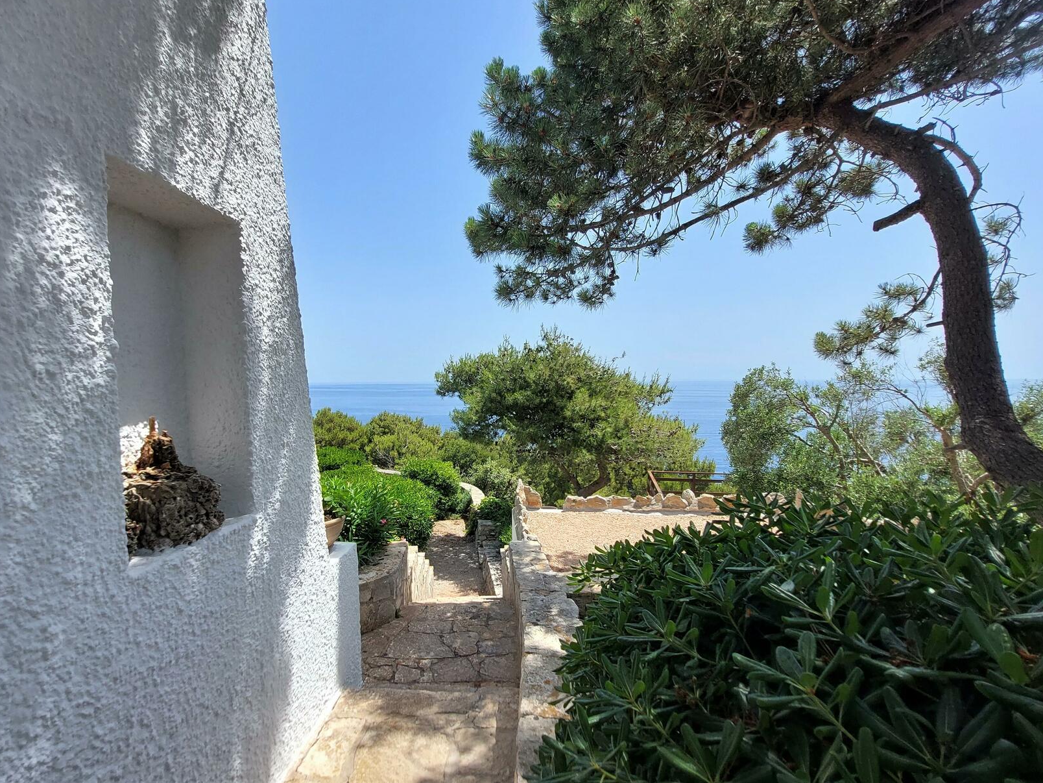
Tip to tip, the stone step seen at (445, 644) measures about 1.10 m.
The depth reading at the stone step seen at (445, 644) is 3.93 m.
